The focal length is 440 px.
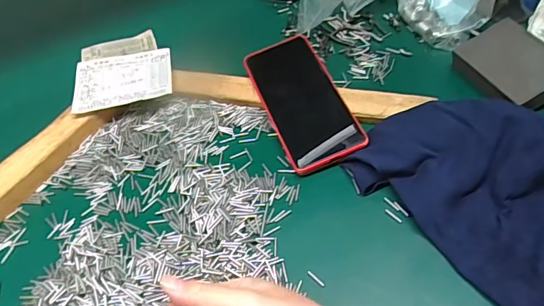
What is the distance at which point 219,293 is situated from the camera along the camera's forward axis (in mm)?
263

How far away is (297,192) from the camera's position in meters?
0.414

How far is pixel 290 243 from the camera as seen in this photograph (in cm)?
38.2

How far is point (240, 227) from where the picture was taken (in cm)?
39.4

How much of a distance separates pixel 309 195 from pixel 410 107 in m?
0.135

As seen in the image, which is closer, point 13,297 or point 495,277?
point 495,277

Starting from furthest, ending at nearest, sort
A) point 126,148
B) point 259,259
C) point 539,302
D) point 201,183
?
point 126,148
point 201,183
point 259,259
point 539,302

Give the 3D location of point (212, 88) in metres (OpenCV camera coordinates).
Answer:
(-0.067, -0.073, 0.498)

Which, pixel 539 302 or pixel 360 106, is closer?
pixel 539 302

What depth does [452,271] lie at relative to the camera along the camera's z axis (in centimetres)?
34.5

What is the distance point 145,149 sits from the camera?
1.537 ft

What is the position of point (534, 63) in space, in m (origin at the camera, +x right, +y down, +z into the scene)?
(0.243, -0.083, 0.411)

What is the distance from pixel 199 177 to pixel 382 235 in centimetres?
18.1

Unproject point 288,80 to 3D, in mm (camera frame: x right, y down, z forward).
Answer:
(18, -77, 470)

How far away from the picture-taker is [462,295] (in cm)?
33.0

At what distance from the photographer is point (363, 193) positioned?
15.88 inches

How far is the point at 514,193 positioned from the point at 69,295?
0.382 m

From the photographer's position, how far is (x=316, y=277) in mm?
360

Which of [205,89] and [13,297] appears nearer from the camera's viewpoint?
[13,297]

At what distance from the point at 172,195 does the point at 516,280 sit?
29.9cm

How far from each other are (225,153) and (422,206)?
7.79 inches

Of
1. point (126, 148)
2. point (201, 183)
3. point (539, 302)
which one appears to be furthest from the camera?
point (126, 148)

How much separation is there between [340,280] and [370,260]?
3.0 cm
